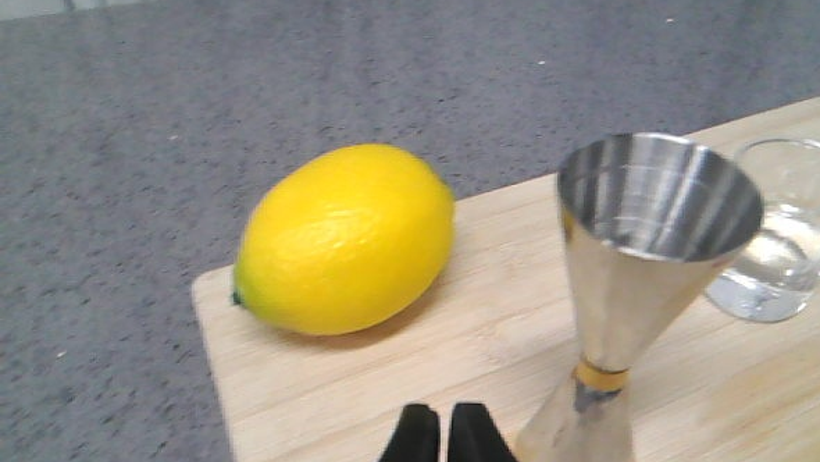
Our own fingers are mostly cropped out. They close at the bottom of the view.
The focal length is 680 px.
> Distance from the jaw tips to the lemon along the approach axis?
~125 mm
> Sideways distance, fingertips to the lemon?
31 mm to the left
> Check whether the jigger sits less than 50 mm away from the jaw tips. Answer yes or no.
No
